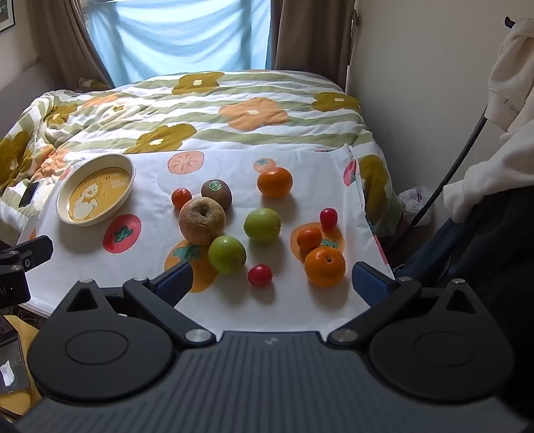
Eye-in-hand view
The cherry tomato at x=260, y=275 or the wrinkled brown apple at x=201, y=218: which is more compact in the real world?
Answer:
the cherry tomato
Considering only width, is the green apple at x=227, y=254 too wide to pass between fingers opened to 3 inches? (yes/no)
Answer:
no
How must the cherry tomato at x=260, y=275 translate in the camera frame (left/right, up/down, forward/back) to arrive where the green apple at x=227, y=254 is?
Answer:
left 1.7 inches; up 1.2 inches; back 0.1 inches
What 3D move in camera directions (left/right, up/down, forward/back) takes the green apple at x=227, y=254 to the position of the wrinkled brown apple at x=201, y=218?
Answer:
left 1.6 inches; up 1.9 inches; forward 0.8 inches
